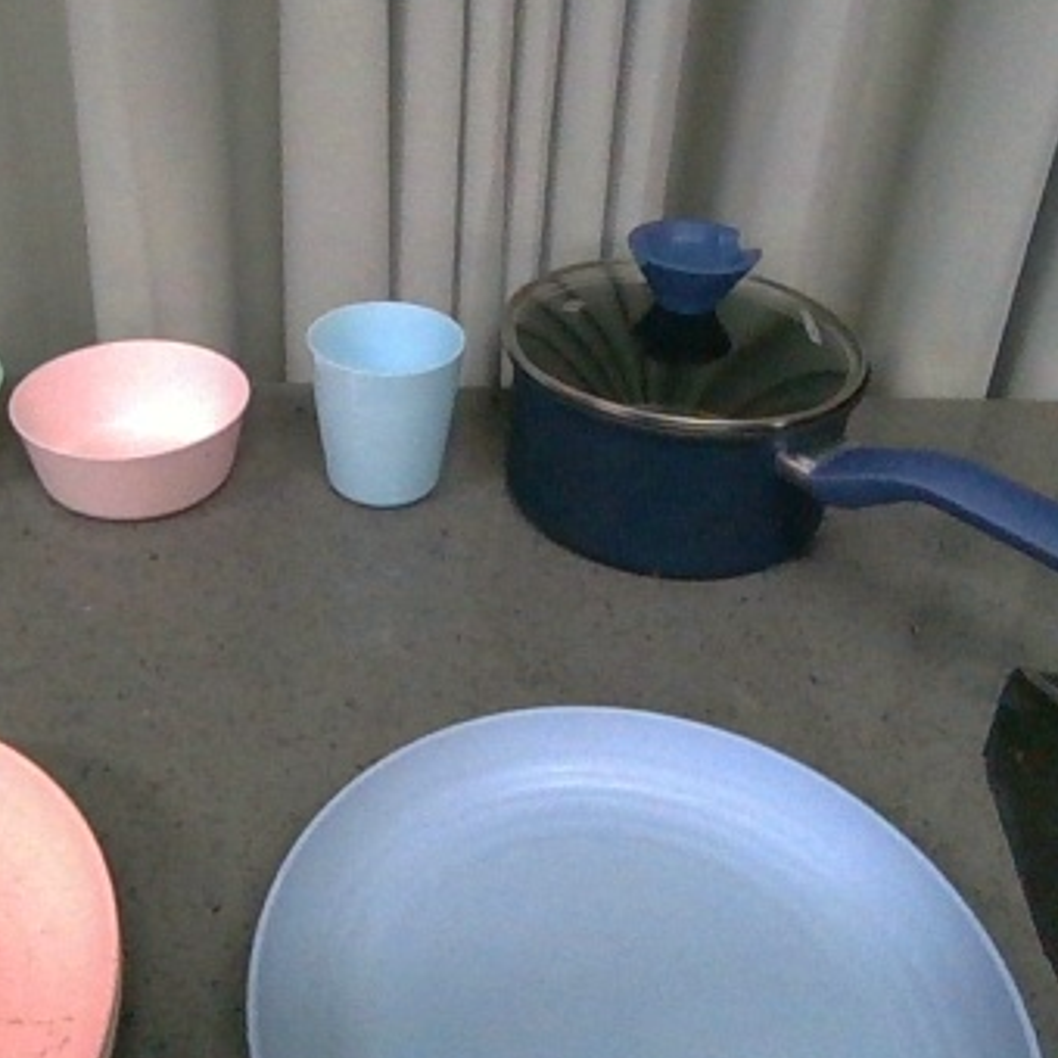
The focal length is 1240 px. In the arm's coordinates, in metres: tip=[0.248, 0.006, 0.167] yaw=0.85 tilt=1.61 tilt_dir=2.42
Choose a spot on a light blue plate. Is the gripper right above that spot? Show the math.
Light blue plate: pixel (645, 956)
Where the gripper would land: below the image
Error right in the image ≈ 0.075 m
Error up in the image ≈ 0.189 m
Image right, in the arm's axes = (cos(yaw), sin(yaw)) = (cos(0.85), sin(0.85)) = (0.660, 0.751)
Image up, in the arm's axes = (-sin(yaw), cos(yaw)) = (-0.751, 0.660)
Move = error right * image right + error up * image up = 0.075 * (0.660, 0.751) + 0.189 * (-0.751, 0.660) = (-0.092, 0.181) m
Target = tip + move = (0.248, 0.006) + (-0.092, 0.181) = (0.156, 0.187) m
Length of the move = sqrt((-0.092)^2 + 0.181^2) = 0.203 m
Lined up (within 0.02 m)? 0.203 >= 0.02, so no
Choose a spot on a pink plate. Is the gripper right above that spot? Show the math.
Pink plate: pixel (23, 910)
Where the gripper would land: below the image
Error right in the image ≈ -0.121 m
Error up in the image ≈ 0.193 m
Image right, in the arm's axes = (cos(yaw), sin(yaw)) = (cos(0.85), sin(0.85)) = (0.660, 0.751)
Image up, in the arm's axes = (-sin(yaw), cos(yaw)) = (-0.751, 0.660)
Move = error right * image right + error up * image up = -0.121 * (0.660, 0.751) + 0.193 * (-0.751, 0.660) = (-0.225, 0.037) m
Target = tip + move = (0.248, 0.006) + (-0.225, 0.037) = (0.023, 0.043) m
Length of the move = sqrt((-0.225)^2 + 0.037^2) = 0.228 m
Lined up (within 0.02 m)? 0.228 >= 0.02, so no
